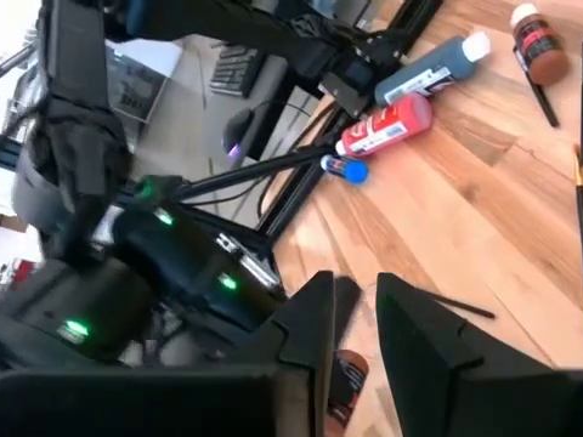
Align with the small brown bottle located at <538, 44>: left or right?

right

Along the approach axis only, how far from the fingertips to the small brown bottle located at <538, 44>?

roughly 32.8 cm

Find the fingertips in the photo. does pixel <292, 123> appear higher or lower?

higher

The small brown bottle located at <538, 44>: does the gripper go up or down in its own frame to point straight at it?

up

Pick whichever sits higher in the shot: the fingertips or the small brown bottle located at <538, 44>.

the small brown bottle located at <538, 44>

